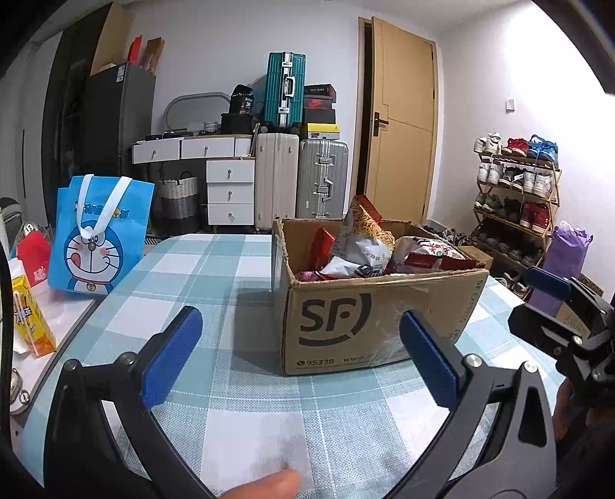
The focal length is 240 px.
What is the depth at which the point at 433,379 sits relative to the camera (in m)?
0.07

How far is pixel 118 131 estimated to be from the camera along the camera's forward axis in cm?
141.9

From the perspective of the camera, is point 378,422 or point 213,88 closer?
point 378,422

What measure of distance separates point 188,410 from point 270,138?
2.00m

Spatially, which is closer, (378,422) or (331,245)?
(378,422)

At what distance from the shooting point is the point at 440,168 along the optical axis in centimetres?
262.0

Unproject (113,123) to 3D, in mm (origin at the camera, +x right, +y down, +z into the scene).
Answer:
(-1620, -1032, 1381)

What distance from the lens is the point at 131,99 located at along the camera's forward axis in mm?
1460

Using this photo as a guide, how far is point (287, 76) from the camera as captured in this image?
68.73 inches

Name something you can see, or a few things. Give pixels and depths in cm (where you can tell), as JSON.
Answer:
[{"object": "yellow drink carton", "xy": [31, 326]}, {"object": "brown SF Express cardboard box", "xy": [369, 323], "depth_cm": 22.1}, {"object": "shoe rack", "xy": [515, 200]}, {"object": "checked tablecloth", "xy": [215, 284], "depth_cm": 40.7}, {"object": "blue Doraemon bag", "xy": [96, 234], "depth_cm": 41.4}]

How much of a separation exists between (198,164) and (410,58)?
9.430 ft

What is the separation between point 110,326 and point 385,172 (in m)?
2.74

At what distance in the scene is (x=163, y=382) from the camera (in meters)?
0.06

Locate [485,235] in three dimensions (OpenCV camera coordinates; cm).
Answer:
(186.0, -6.8, 184.9)

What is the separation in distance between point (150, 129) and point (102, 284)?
7.462ft

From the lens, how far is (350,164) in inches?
99.96

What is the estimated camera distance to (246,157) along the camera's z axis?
1910 millimetres

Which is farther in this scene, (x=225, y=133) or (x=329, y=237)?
(x=225, y=133)
